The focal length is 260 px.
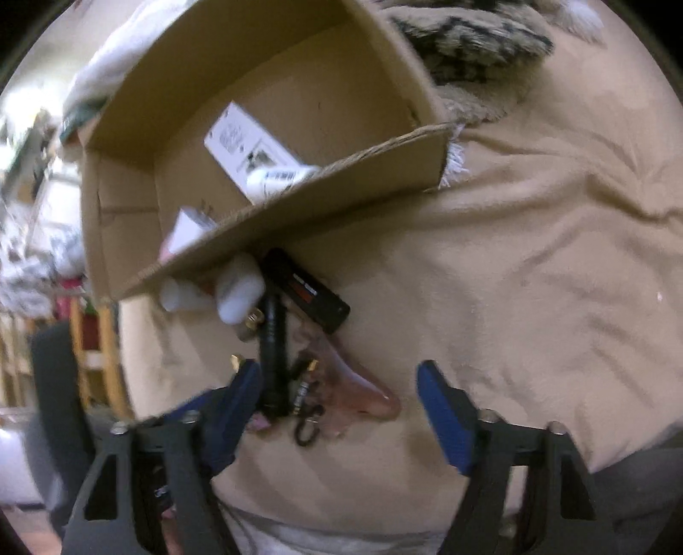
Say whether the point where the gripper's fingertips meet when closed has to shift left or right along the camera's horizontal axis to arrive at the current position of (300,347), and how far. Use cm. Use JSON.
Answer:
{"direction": "left", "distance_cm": 2.8}

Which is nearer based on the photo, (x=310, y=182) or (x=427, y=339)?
(x=310, y=182)

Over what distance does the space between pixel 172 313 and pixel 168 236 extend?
0.281 feet

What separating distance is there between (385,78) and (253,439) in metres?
0.29

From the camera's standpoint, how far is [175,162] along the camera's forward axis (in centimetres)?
22.3

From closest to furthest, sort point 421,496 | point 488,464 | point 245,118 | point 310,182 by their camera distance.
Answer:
point 488,464 < point 310,182 < point 421,496 < point 245,118

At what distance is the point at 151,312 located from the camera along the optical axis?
239 mm

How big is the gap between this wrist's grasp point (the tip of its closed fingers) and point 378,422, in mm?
49

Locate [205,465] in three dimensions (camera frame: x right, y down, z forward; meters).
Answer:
(-0.041, 0.051, 0.060)

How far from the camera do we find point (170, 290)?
175 millimetres

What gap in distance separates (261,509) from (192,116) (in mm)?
403

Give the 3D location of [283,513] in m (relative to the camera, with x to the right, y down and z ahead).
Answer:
(-0.049, 0.187, 0.166)

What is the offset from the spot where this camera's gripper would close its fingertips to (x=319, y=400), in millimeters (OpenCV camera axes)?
(-14, 31, 31)

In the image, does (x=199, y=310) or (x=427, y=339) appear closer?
(x=427, y=339)

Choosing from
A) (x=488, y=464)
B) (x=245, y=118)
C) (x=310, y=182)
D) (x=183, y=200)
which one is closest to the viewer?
(x=488, y=464)

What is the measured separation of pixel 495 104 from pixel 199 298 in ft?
0.89

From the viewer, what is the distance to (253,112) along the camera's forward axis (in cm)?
17.9

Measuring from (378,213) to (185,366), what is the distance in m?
0.22

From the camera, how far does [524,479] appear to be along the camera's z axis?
0.10 metres

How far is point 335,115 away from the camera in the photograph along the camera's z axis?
15.7 centimetres

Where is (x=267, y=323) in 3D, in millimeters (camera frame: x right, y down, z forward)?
(-50, 19, 175)

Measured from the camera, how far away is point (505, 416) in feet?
0.38

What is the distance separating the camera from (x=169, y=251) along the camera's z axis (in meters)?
0.22

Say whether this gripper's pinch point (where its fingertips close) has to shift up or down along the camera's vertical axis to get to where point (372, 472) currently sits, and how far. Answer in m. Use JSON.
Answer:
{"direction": "down", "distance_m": 0.077}

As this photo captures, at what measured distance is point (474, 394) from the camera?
125 mm

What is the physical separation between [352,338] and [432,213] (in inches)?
3.51

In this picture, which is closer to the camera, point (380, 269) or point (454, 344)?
point (454, 344)
